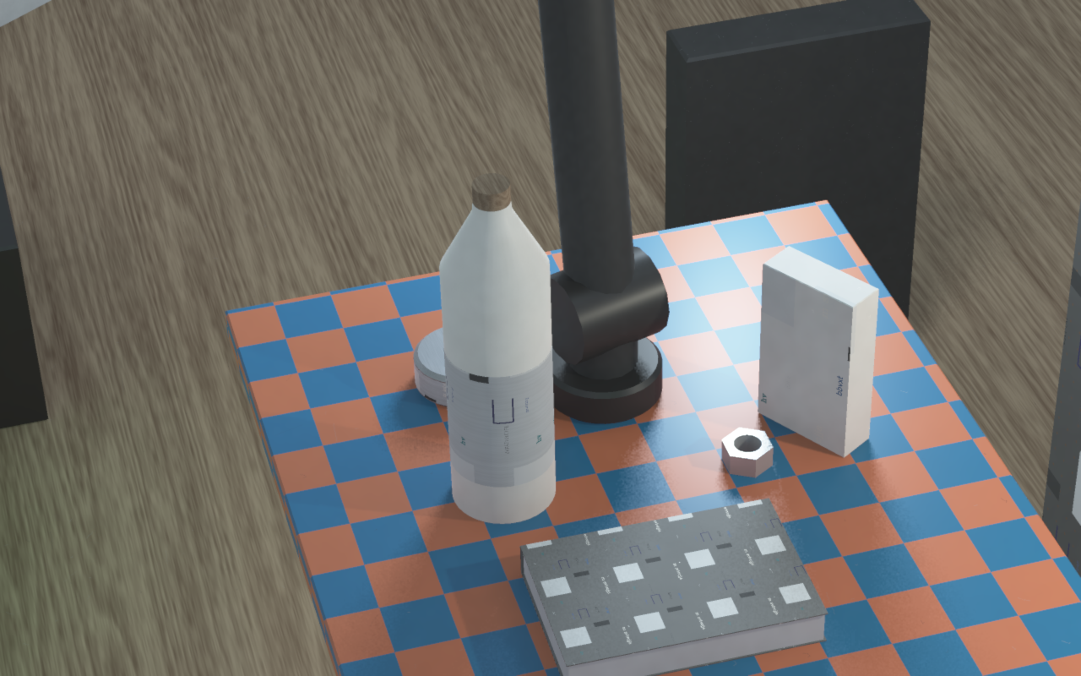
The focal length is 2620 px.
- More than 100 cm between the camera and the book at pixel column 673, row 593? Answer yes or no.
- yes
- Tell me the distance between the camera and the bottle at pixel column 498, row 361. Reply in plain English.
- 208 cm.
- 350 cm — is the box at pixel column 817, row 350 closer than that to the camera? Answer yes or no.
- yes
